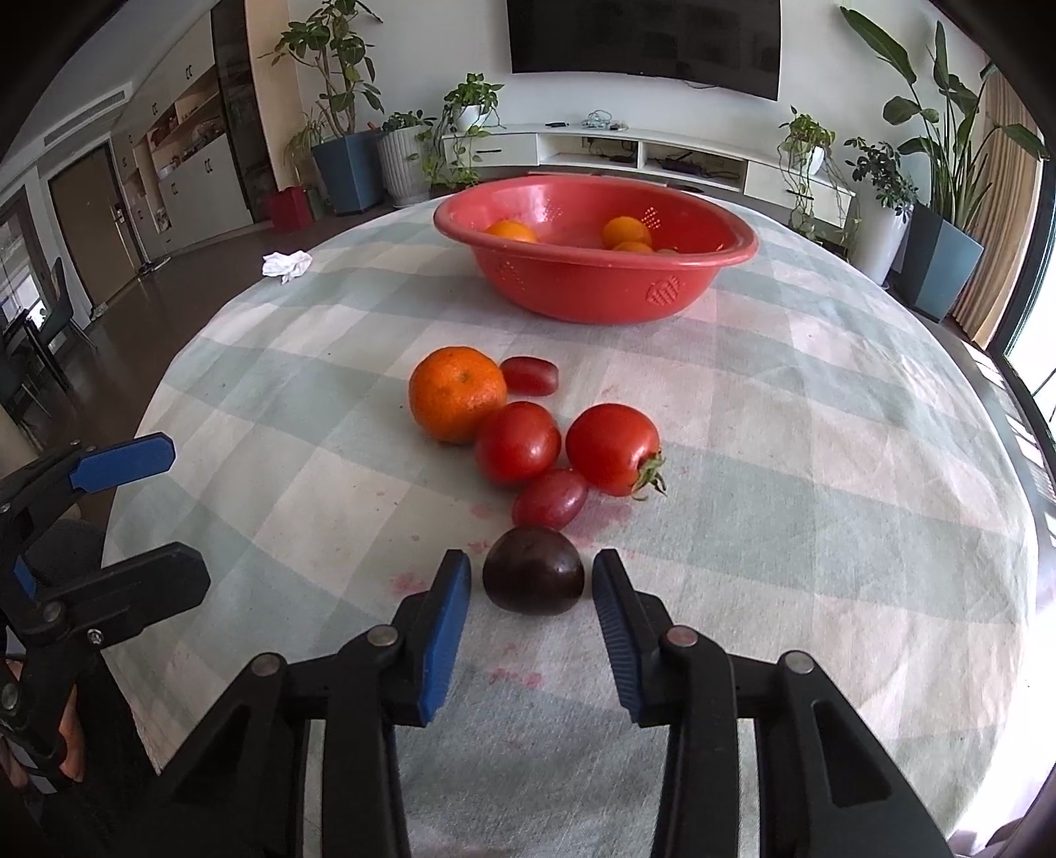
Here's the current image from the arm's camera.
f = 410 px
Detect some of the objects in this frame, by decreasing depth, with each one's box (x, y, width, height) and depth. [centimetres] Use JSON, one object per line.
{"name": "green potted plant", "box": [419, 73, 85, 116], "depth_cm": 166.7}
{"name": "green potted plant", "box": [378, 110, 58, 98], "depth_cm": 164.3}
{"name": "white tv cabinet", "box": [472, 124, 382, 104], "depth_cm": 158.8}
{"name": "crumpled white tissue", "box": [262, 251, 50, 33], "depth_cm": 29.0}
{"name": "red tomato", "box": [500, 356, 58, 41], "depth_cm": 17.7}
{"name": "red plastic basket", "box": [434, 174, 324, 150], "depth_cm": 17.1}
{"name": "red tomato", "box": [475, 402, 86, 83], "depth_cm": 13.5}
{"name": "red tomato", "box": [566, 403, 100, 93], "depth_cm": 13.2}
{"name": "red tomato", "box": [512, 469, 77, 62], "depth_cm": 13.1}
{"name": "dark purple round fruit", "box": [482, 526, 103, 90], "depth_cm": 10.9}

